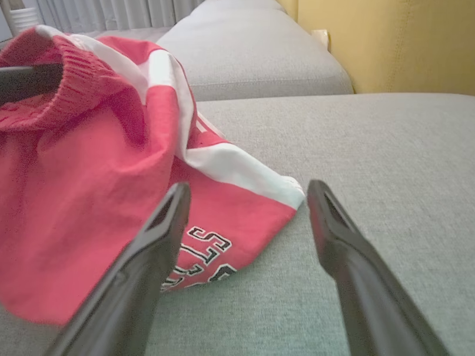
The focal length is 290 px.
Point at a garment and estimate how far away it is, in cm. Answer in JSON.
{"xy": [44, 181], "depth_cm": 15.3}
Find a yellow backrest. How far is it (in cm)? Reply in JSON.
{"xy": [431, 2], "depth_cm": 48.5}
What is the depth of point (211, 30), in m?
0.94
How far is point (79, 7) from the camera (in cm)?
344.1
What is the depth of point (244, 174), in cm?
20.3
